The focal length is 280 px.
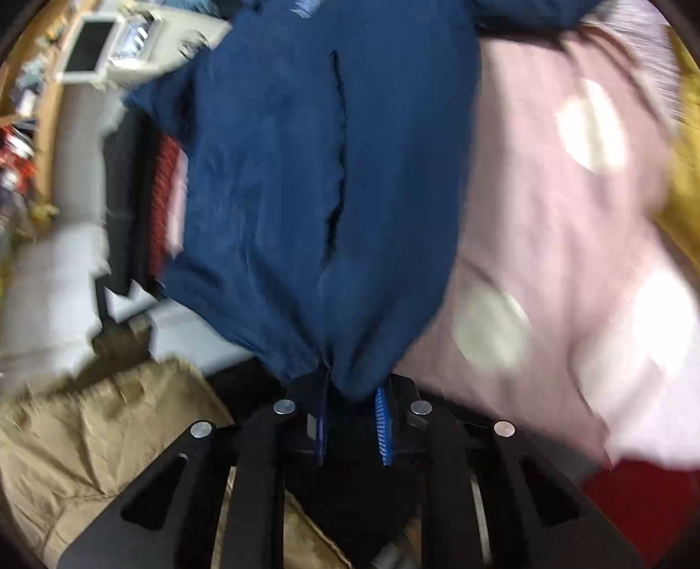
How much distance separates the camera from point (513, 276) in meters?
0.181

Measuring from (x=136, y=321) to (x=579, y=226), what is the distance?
1.514 ft

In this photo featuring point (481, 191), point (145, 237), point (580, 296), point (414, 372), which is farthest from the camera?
point (145, 237)

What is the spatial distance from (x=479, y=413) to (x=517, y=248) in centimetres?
14.7

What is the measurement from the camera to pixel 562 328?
15.8 cm

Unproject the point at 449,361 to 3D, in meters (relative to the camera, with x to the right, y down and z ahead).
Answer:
(0.087, 0.067, 0.224)

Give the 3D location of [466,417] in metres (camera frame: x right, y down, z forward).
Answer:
(0.108, 0.122, 0.218)

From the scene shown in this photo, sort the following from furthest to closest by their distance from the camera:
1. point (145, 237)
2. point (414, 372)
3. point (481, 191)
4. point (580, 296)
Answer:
point (145, 237)
point (414, 372)
point (481, 191)
point (580, 296)

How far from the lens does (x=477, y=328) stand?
205 millimetres

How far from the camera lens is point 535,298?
0.561 ft

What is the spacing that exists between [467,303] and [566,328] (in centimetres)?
8.4

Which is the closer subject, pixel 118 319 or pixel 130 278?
pixel 118 319

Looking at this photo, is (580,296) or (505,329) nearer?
(580,296)

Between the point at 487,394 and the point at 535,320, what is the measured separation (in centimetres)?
7.9

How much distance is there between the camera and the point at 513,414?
18.9 centimetres

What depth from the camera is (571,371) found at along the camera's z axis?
15.4cm

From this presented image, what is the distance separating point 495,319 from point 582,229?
9.8 centimetres

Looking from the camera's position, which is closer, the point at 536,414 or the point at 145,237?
the point at 536,414

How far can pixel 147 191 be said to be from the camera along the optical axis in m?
0.451

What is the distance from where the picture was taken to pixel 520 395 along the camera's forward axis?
0.185 m

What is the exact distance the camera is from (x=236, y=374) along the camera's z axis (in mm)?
473

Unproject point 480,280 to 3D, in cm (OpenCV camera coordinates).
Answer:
(10.1, -0.3, 19.9)

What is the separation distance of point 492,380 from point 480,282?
0.085 meters
